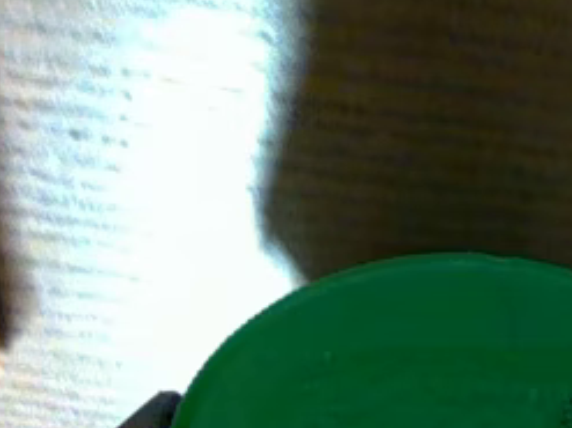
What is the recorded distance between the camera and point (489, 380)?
8.1 centimetres

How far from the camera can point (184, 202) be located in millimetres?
116

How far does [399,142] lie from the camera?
0.341 feet

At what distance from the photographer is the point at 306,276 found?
0.391 ft

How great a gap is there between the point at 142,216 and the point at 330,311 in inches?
1.53

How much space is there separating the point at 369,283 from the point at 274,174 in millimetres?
25

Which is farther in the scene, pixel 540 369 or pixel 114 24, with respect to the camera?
pixel 114 24

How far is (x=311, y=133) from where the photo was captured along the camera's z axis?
106 millimetres

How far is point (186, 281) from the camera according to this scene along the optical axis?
124mm

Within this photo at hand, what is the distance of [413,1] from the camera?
0.306ft

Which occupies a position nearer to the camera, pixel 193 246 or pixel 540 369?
pixel 540 369

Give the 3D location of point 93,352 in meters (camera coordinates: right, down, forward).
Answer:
(-0.031, 0.023, 0.136)

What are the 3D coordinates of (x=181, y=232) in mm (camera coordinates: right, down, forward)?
(-15, 3, 119)

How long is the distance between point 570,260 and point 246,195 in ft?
0.162

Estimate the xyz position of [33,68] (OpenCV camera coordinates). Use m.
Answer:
(-0.033, -0.020, 0.109)

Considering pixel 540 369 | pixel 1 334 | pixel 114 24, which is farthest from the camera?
pixel 1 334

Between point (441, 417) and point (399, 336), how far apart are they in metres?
0.012

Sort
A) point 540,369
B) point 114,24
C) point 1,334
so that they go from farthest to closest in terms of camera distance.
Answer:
point 1,334
point 114,24
point 540,369

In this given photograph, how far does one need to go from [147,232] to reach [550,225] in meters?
0.061

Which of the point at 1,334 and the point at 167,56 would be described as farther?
the point at 1,334

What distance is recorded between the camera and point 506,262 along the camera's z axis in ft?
0.307

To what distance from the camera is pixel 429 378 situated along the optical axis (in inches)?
3.26

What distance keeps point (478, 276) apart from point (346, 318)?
1.7 centimetres
